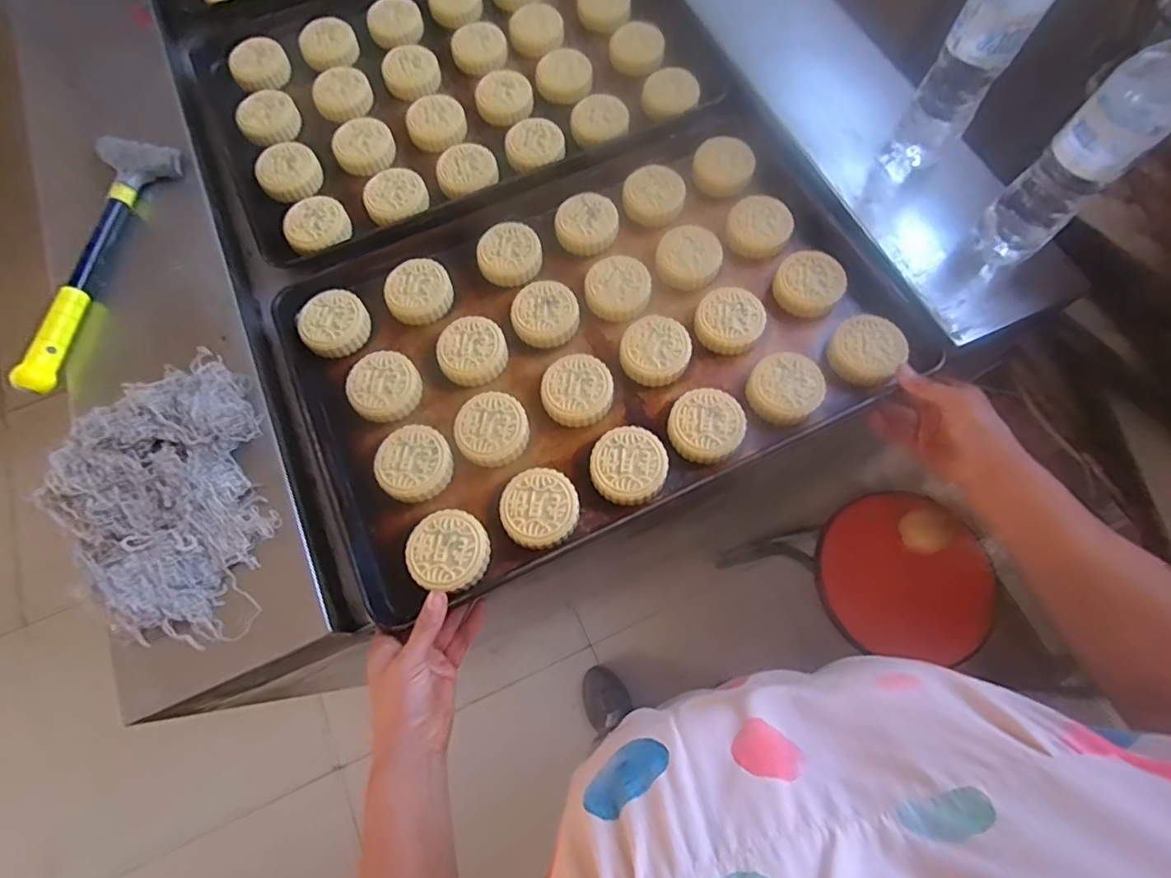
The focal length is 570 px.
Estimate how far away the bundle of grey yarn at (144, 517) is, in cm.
49.1
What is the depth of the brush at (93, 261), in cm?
60.2
